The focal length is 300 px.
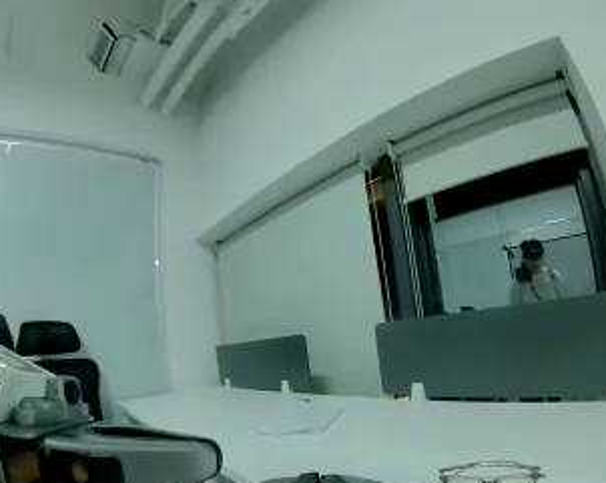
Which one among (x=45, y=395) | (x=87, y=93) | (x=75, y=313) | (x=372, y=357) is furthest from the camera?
(x=87, y=93)

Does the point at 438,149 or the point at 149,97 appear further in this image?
the point at 149,97

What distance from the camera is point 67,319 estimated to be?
4.976 feet

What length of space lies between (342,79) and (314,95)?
0.571ft

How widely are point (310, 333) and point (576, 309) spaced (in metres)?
1.16

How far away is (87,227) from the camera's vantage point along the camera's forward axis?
178.8 centimetres

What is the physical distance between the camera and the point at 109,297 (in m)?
1.73

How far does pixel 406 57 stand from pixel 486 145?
18.32 inches

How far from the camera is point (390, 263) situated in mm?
1289

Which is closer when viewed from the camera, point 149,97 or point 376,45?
point 376,45

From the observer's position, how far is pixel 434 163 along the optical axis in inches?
47.54

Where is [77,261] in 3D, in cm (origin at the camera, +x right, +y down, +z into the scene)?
(-140.2, 5.5, 167.8)

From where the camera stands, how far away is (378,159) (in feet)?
4.65

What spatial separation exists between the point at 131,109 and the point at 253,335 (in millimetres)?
1971

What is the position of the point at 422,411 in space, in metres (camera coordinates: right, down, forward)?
(0.331, 0.453, 0.699)

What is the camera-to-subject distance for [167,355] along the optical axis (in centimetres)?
180.4

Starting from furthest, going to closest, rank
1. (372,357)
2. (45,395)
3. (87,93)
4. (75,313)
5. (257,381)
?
(87,93) > (75,313) > (257,381) > (372,357) > (45,395)

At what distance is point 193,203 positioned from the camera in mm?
2307

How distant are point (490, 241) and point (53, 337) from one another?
2.26 meters

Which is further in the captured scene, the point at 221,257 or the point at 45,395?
the point at 221,257

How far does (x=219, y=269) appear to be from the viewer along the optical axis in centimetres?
220.2

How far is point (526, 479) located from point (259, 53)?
2444mm

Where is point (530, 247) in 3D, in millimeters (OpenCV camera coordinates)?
(974, -22, 1133)
